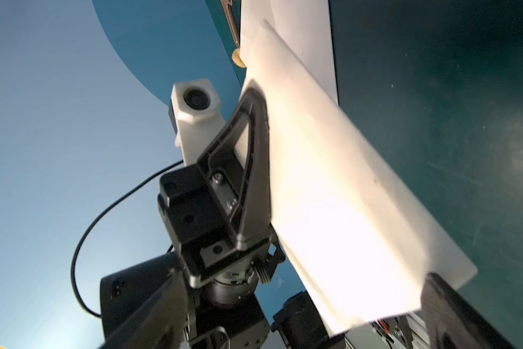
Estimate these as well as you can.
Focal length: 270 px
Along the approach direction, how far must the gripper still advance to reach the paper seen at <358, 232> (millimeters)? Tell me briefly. 22 mm ahead.
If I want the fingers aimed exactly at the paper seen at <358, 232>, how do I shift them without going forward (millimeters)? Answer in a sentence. The move is 24 mm to the right and 7 mm up.
